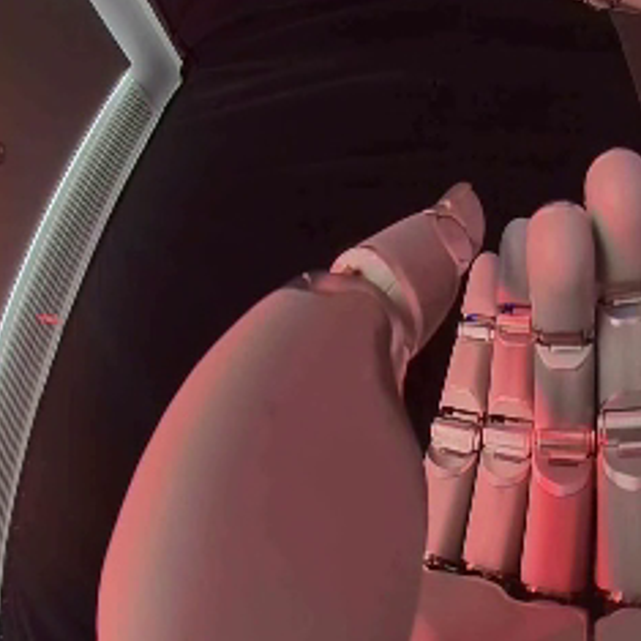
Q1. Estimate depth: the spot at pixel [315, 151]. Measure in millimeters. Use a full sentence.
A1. The camera is separated from the spot at pixel [315, 151] by 952 millimeters.

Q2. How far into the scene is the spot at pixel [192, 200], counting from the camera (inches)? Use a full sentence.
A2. In camera coordinates, the spot at pixel [192, 200] has a depth of 46.8 inches.

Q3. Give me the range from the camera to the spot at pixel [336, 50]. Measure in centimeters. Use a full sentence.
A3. Along the camera's viewing axis, the spot at pixel [336, 50] is 100.2 centimeters out.

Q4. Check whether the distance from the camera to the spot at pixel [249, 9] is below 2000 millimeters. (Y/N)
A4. Y.

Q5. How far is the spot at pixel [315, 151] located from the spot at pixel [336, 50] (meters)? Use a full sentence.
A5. The actual distance between the spot at pixel [315, 151] and the spot at pixel [336, 50] is close to 0.292 meters.

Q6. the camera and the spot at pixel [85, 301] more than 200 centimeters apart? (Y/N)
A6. N.

